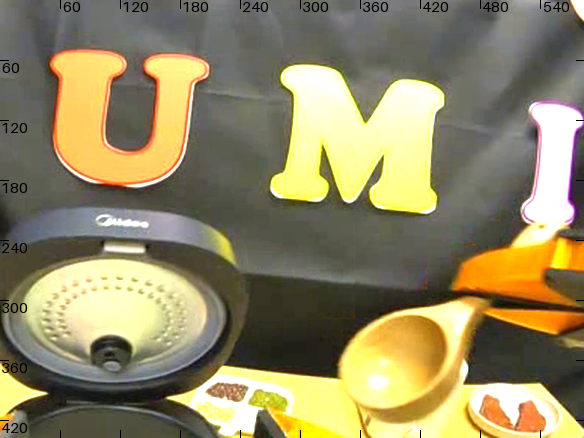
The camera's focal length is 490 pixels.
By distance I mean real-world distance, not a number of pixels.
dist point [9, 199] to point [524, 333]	1.119 metres
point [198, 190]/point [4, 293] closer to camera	Point [4, 293]
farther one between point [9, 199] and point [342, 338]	Point [342, 338]
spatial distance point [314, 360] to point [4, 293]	0.765 metres
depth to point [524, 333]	0.947 metres
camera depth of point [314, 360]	0.971 metres
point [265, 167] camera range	0.888 metres
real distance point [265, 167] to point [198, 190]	0.135 metres
